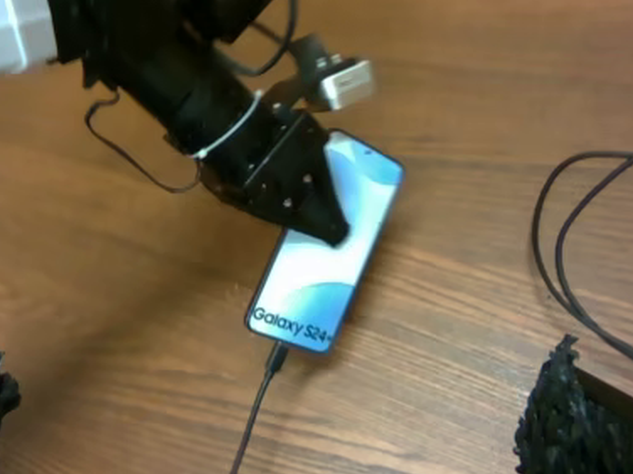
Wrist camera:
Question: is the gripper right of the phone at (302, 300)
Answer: no

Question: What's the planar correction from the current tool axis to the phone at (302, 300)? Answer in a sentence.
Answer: Shift 0.023 meters to the right and 0.176 meters down.

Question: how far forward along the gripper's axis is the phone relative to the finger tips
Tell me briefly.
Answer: About 0.265 meters, forward only.

